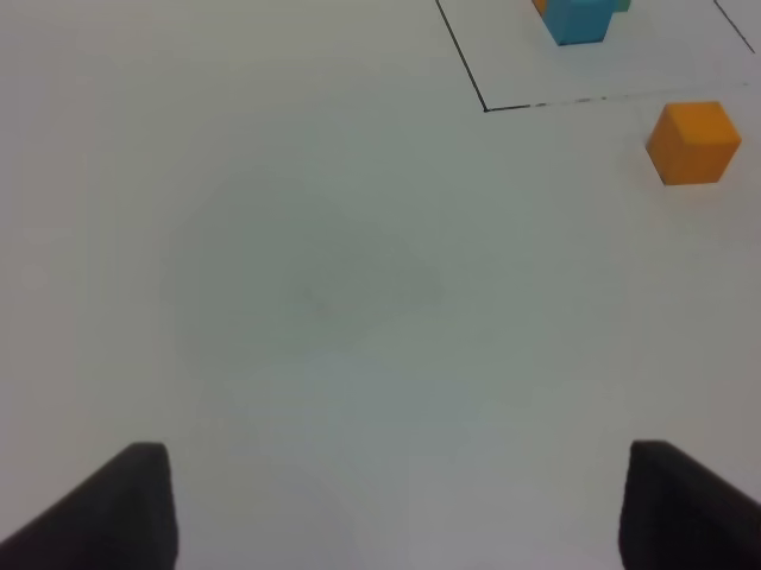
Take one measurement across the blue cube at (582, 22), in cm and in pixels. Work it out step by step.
Real span ~ 5.1 cm
Endpoints: (545, 22), (609, 22)
Span in pixels = 609 - 545 = 64 px
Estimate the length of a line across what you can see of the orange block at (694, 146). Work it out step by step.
Real span ~ 5.3 cm
Endpoints: (692, 104), (696, 183)
Span in pixels = sqrt((696 - 692)**2 + (183 - 104)**2) = 79 px
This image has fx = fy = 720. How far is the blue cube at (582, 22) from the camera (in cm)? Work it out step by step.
Distance = focal length * real span / span in pixels = 720 * 5.1 / 64 = 57.4 cm
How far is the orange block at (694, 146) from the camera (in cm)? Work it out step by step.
Distance = focal length * real span / span in pixels = 720 * 5.3 / 79 = 48.3 cm
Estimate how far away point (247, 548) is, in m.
0.34
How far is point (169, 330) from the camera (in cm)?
40.4
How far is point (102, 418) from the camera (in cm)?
36.9
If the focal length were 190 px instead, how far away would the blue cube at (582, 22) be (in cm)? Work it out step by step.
Distance = focal length * real span / span in pixels = 190 * 5.1 / 64 = 15.1 cm
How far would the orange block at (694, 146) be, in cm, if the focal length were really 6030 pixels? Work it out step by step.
Distance = focal length * real span / span in pixels = 6030 * 5.3 / 79 = 404.5 cm
